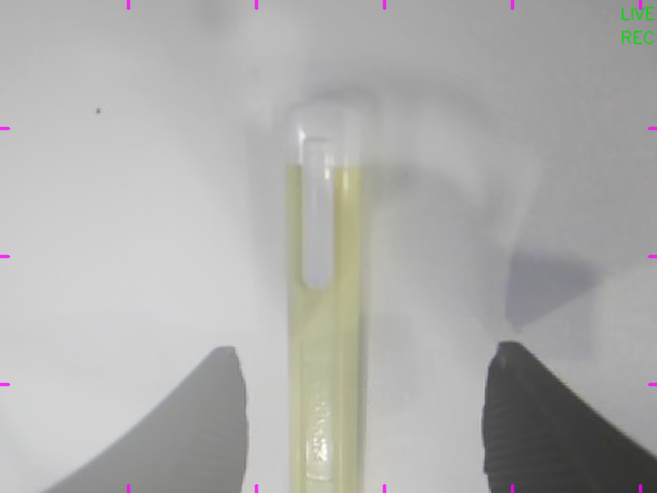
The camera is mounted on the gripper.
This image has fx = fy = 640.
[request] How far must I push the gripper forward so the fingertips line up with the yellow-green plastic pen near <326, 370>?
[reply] 1.9 cm ahead.
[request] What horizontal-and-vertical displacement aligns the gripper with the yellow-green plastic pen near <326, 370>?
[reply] It needs 0.7 cm left and 1.6 cm down.
